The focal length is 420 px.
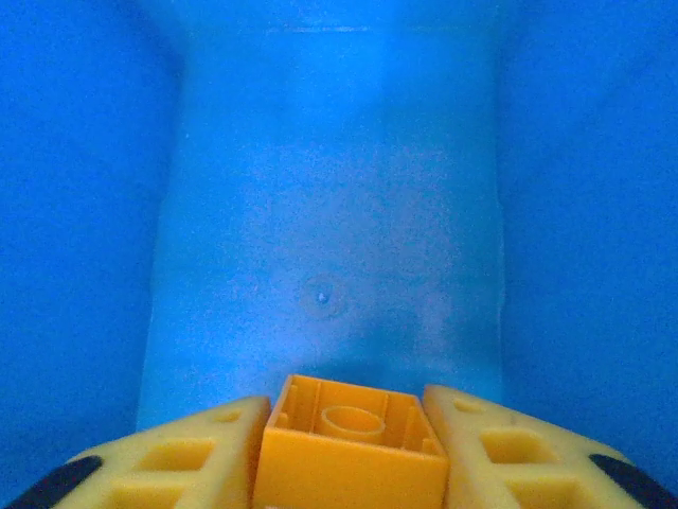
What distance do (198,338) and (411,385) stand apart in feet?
0.249

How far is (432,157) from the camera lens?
15.2 centimetres

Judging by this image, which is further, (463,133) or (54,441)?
(463,133)

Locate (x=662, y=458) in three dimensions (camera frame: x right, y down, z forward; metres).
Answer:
(0.052, 0.033, 0.067)

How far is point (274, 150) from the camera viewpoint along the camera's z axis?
158mm

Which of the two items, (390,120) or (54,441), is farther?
(390,120)

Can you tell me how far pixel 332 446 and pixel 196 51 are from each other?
16.2 centimetres

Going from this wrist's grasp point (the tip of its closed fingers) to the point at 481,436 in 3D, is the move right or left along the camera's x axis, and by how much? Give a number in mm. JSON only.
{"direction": "right", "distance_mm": 23}

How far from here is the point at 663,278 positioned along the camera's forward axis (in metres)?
0.070

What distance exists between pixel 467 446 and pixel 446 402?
0.017m

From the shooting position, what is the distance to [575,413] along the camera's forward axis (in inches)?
3.69

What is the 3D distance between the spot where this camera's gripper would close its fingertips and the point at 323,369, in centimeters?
4.8

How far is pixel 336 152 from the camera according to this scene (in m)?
0.155

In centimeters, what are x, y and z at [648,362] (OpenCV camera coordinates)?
(5.4, 1.9, 7.2)

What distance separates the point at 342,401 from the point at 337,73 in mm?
122

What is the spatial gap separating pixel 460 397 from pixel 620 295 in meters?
0.037

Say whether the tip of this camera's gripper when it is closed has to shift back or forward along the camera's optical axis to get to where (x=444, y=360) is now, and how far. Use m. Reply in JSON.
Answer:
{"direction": "forward", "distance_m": 0.045}

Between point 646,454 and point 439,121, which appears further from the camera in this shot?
point 439,121

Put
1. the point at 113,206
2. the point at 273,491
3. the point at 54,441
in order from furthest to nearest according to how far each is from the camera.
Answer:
the point at 113,206 → the point at 54,441 → the point at 273,491

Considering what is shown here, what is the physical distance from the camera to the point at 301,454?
70 millimetres

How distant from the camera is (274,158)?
15.7cm

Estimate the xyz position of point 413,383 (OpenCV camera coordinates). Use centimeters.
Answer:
(2.4, 4.3, 13.8)

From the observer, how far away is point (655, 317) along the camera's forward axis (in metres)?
0.071

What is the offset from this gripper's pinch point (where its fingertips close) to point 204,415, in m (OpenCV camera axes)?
(-0.027, -0.005, -0.015)

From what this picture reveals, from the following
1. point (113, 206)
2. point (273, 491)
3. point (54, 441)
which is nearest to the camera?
point (273, 491)

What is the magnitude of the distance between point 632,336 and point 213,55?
168 mm

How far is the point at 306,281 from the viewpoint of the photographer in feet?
0.484
